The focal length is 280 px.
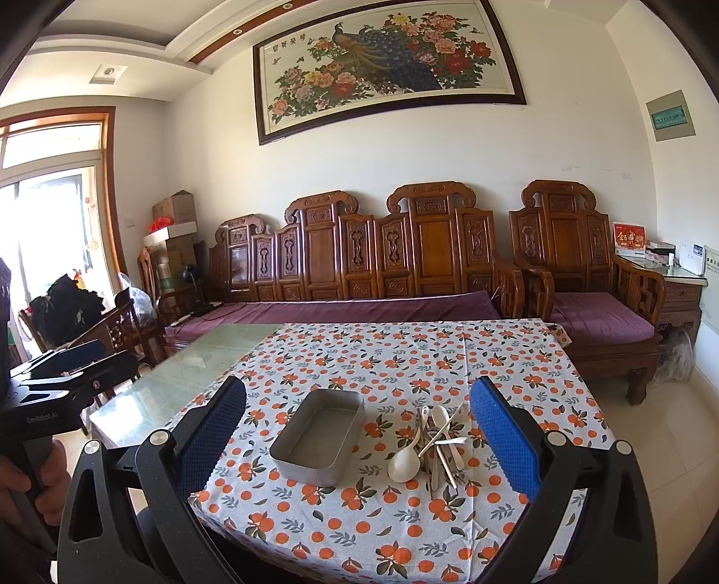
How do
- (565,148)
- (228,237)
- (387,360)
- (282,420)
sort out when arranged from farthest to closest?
(228,237)
(565,148)
(387,360)
(282,420)

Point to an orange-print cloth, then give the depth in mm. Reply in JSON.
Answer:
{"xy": [405, 360], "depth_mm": 732}

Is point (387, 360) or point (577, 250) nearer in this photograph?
point (387, 360)

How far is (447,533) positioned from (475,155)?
1678 mm

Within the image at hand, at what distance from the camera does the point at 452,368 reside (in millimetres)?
657

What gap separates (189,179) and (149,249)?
770 mm

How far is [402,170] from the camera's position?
1.498 meters

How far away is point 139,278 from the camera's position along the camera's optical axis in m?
1.830

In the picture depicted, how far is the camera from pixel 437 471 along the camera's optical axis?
14.80 inches

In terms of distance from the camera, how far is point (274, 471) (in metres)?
0.413

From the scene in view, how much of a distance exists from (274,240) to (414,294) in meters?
1.021

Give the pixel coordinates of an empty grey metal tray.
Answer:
[288,458]

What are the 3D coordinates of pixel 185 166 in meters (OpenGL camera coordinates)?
(-1.572, 1.242, -1.938)

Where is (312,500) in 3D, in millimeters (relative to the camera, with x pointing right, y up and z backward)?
(-72, -311, -351)

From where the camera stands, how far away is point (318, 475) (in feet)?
1.192

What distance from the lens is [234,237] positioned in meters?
1.951

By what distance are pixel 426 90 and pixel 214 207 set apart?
1.819 m

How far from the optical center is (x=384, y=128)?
4.717 feet
